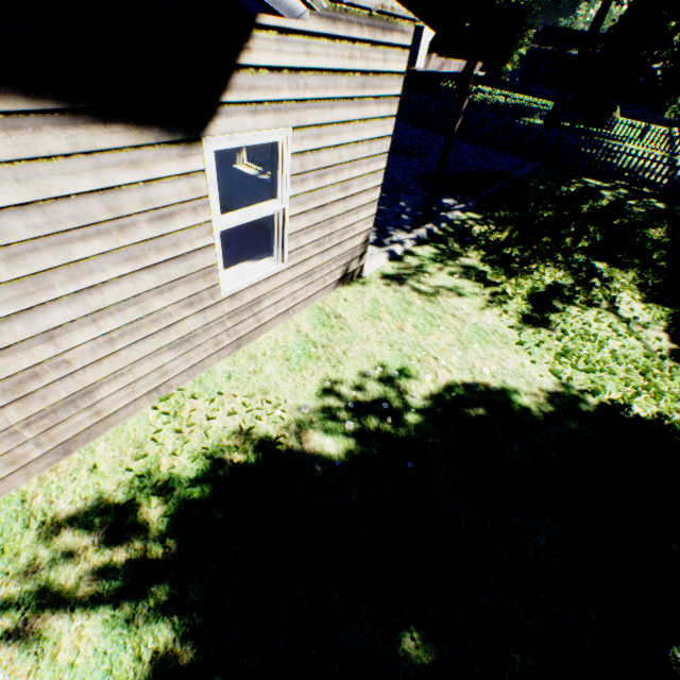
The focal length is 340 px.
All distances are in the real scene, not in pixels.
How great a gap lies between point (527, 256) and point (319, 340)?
5.88 m

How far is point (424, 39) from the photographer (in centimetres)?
429

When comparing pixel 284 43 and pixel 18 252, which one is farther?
pixel 284 43

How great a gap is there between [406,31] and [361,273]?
3401 millimetres

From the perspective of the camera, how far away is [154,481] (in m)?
3.23

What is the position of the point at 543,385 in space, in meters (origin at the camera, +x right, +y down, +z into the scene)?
(2.94, 0.65, 4.91)

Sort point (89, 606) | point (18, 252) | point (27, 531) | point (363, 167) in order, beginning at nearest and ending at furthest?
point (18, 252), point (89, 606), point (27, 531), point (363, 167)

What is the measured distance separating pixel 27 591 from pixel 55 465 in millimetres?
1023

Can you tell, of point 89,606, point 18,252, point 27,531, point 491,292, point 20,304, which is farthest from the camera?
point 491,292

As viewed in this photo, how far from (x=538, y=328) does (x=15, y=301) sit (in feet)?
22.0

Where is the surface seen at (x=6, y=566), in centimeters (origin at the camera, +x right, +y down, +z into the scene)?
(-258, 176, 263)

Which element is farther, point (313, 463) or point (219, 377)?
point (219, 377)

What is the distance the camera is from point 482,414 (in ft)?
14.3

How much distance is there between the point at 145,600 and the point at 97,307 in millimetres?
2317

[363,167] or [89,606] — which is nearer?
[89,606]

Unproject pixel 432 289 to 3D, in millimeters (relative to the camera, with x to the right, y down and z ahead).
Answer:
(1750, -950, 6398)

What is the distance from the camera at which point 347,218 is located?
5.08 m

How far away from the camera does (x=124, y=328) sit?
3.07 meters

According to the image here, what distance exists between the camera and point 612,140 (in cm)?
2381

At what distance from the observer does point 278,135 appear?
10.9 feet

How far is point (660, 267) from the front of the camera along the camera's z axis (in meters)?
8.47

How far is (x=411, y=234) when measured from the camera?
26.1ft

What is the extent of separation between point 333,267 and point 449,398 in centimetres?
268
